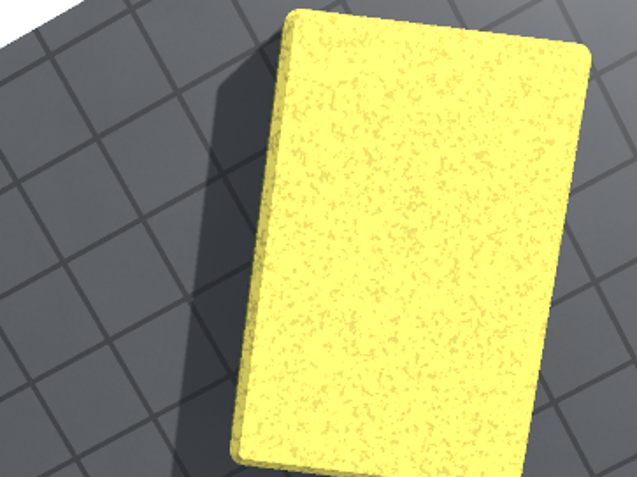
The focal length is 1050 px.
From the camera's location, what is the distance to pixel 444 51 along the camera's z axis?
204mm

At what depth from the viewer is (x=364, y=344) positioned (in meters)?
0.210

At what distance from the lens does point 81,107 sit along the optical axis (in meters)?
0.226

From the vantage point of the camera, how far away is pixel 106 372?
233mm

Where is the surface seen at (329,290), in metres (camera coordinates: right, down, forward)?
(0.002, 0.010, 0.208)

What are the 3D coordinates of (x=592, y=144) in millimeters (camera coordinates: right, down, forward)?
(59, -20, 234)

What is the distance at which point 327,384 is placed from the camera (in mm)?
211

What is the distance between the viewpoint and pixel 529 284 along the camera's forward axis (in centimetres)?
21.1

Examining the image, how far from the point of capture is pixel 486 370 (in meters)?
0.212

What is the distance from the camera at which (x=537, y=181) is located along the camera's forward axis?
209 mm
